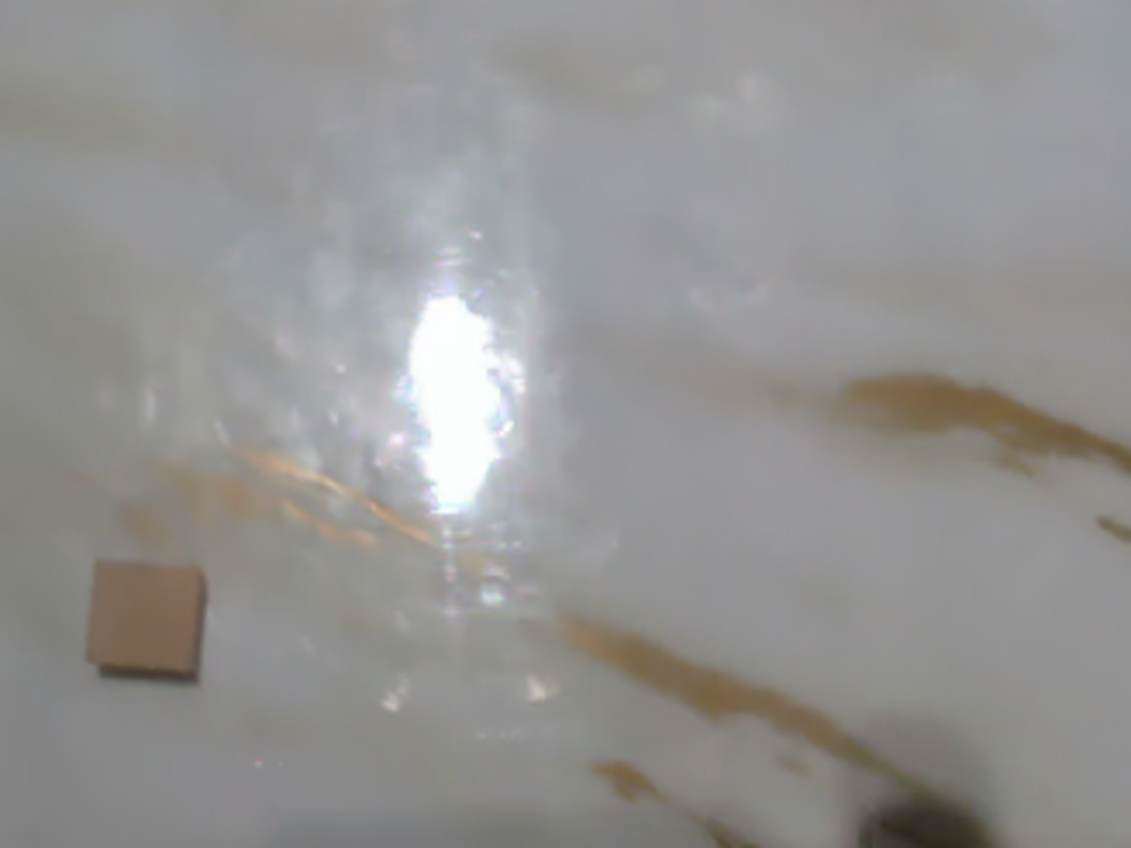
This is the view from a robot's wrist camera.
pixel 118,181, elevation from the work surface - 0.0 centimeters.
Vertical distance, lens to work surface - 30.9 centimeters.
